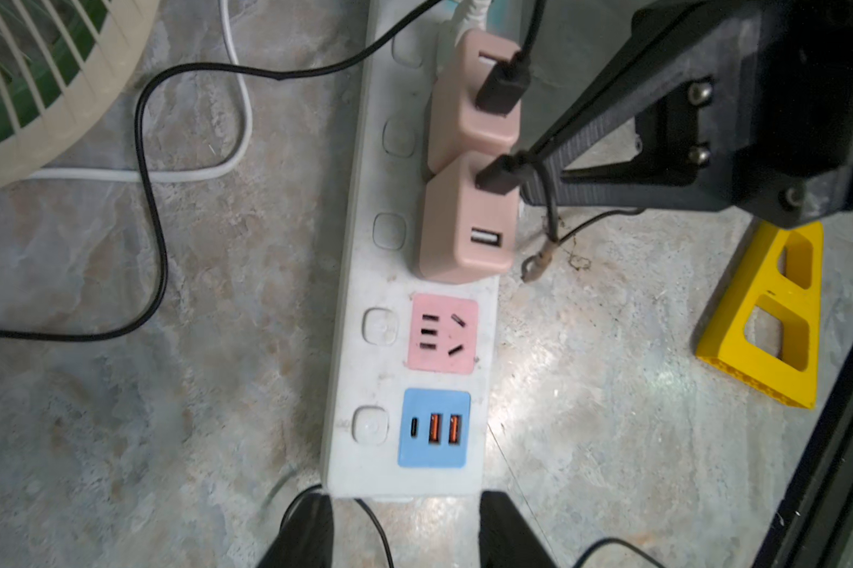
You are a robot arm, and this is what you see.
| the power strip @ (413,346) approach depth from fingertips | 8.1 cm |
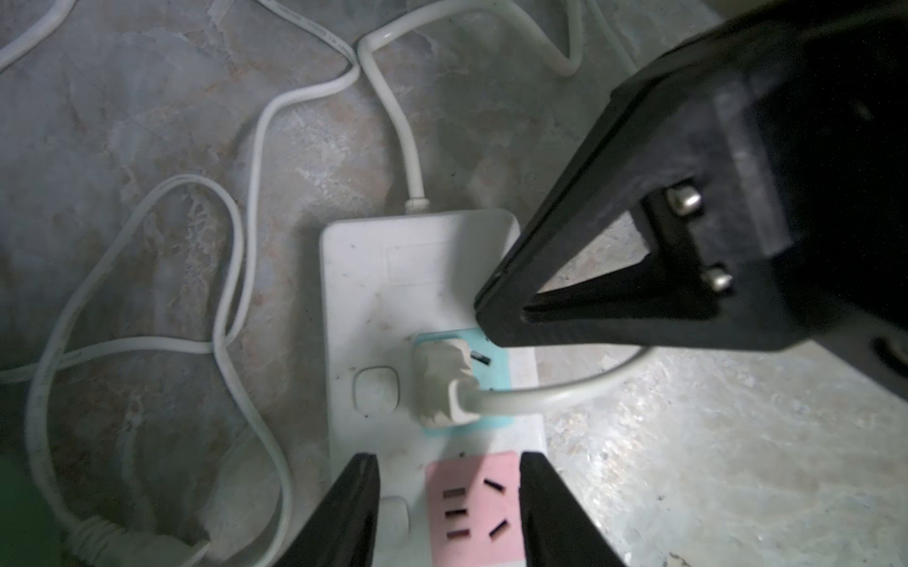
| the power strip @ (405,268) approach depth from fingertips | 4.8 cm |
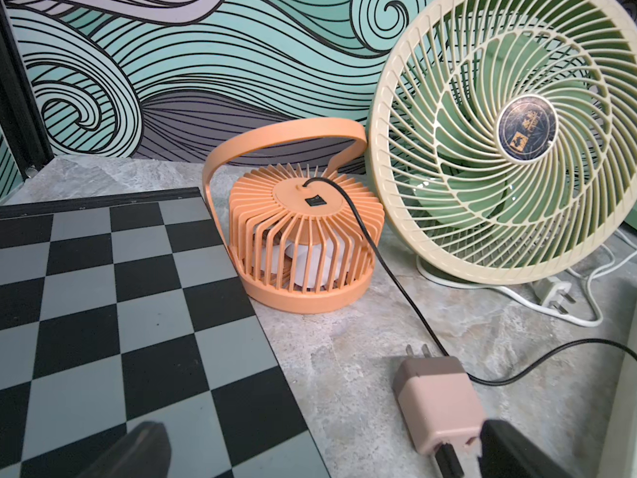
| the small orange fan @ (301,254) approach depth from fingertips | 13.8 cm |
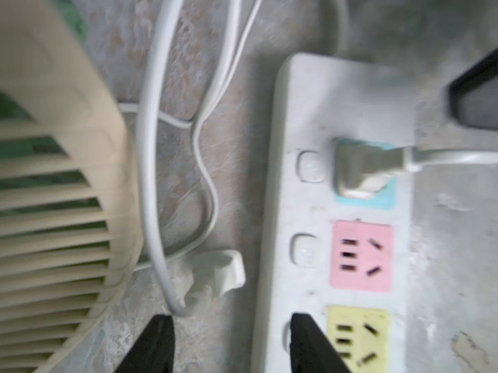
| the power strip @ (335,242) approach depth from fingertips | 4.9 cm |
